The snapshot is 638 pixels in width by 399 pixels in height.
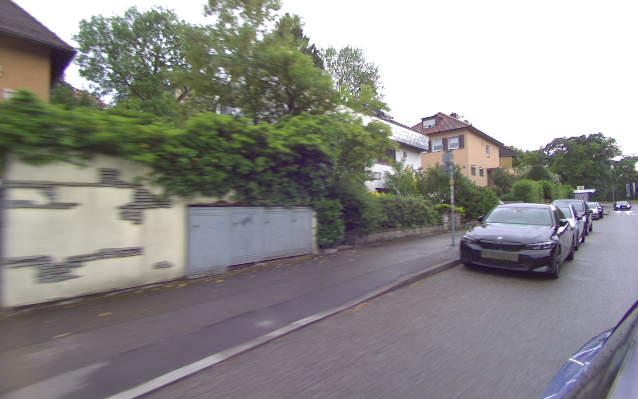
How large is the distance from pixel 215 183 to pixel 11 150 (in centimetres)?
301

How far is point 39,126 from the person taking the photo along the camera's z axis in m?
4.47

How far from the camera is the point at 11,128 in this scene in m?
4.19

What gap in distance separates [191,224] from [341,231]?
4.25 meters

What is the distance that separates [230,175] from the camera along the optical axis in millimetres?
6803

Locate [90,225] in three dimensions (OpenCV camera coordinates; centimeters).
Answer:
(-338, 43, 497)

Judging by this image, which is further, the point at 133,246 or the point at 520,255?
the point at 520,255

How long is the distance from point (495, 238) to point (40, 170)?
792 cm

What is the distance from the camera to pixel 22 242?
4.39m

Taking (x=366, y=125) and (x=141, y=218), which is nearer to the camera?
(x=141, y=218)

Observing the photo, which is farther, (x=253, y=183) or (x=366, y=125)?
(x=366, y=125)

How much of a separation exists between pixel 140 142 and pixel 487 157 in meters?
39.3

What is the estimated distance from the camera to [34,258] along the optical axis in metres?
4.43

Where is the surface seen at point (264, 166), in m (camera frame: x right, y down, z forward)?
(-1.06, -0.60, 7.01)

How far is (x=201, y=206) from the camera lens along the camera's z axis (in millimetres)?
6264

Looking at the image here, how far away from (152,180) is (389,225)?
831 cm

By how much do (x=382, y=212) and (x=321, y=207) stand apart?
8.54ft

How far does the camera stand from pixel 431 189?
67.2ft

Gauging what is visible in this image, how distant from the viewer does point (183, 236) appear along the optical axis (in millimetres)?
6007

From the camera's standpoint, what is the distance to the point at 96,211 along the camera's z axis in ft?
16.5

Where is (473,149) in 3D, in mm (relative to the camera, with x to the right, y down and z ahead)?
(16293, -4574, 33936)

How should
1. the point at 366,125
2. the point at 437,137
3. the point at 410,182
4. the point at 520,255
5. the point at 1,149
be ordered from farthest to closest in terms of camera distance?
the point at 437,137, the point at 410,182, the point at 366,125, the point at 520,255, the point at 1,149

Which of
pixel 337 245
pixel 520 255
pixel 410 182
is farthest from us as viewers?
pixel 410 182
